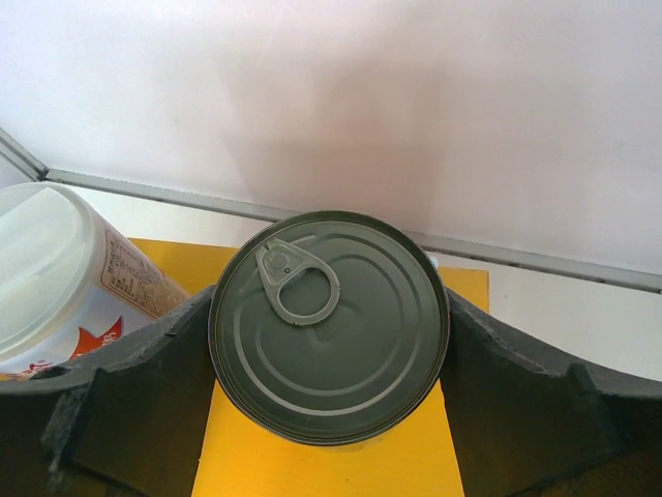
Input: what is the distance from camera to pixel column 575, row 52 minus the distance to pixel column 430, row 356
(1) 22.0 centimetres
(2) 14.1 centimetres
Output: 1
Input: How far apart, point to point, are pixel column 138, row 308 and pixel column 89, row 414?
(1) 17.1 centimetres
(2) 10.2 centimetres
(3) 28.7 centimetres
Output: 2
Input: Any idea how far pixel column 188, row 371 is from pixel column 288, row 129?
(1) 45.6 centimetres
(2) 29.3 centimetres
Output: 1
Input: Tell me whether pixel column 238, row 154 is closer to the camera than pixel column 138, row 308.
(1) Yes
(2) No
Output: 2
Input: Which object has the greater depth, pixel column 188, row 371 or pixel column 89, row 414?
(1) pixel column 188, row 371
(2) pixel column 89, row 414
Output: 1
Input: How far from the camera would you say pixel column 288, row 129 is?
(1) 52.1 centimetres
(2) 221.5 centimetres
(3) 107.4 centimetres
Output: 1
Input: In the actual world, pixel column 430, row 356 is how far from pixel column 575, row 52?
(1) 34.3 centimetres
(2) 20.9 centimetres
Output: 1
